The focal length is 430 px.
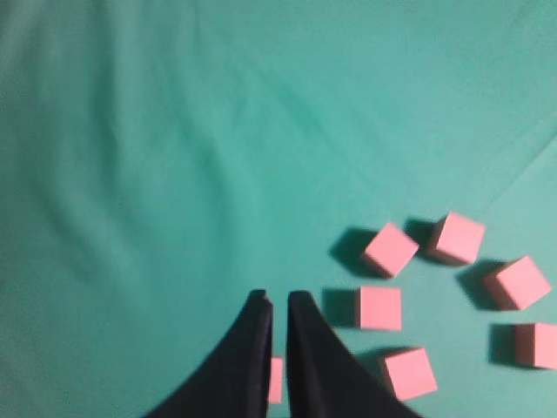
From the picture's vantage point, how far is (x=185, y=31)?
1.414 ft

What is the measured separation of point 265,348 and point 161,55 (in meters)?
0.389

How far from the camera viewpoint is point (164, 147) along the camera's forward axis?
39.4 cm

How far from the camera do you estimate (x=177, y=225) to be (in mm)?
373

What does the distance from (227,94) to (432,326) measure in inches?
10.78

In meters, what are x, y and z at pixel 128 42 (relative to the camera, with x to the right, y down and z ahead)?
(-0.151, -0.149, 0.426)

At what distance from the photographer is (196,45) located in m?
0.427

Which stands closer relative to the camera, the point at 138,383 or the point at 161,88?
the point at 138,383

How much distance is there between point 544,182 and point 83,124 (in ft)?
1.381

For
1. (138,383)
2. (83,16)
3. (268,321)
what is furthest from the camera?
(83,16)

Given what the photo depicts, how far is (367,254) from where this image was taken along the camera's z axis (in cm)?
33.6

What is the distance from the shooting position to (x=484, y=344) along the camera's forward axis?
0.342m

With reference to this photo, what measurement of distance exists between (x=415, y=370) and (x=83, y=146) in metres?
0.337

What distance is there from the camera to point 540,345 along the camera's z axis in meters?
0.319

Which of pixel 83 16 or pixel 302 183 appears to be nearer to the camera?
pixel 302 183

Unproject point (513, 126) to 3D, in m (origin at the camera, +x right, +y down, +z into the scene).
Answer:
(0.215, -0.061, 0.397)

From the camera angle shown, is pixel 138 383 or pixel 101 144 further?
pixel 101 144

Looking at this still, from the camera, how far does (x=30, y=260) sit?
365mm

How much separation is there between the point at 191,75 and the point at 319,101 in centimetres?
12.7

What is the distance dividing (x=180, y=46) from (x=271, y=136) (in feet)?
0.436

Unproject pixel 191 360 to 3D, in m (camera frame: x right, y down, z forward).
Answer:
(-0.070, 0.132, 0.340)

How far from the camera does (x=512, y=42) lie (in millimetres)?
424

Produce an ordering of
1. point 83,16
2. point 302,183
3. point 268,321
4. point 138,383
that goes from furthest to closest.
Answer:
point 83,16 → point 302,183 → point 138,383 → point 268,321
